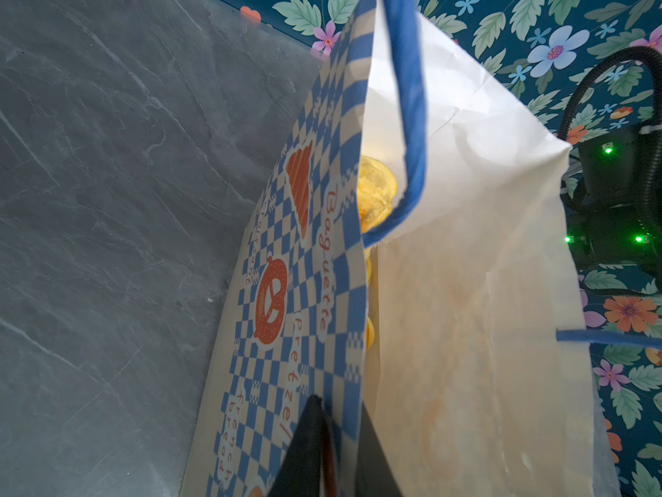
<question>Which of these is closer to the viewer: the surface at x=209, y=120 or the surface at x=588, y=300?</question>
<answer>the surface at x=209, y=120</answer>
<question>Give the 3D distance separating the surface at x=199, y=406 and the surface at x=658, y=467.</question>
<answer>89.7 centimeters</answer>
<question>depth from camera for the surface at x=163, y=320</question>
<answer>28.8 centimeters</answer>
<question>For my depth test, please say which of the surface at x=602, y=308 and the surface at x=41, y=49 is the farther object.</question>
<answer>the surface at x=602, y=308</answer>
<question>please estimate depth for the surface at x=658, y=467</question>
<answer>55.1 centimeters</answer>
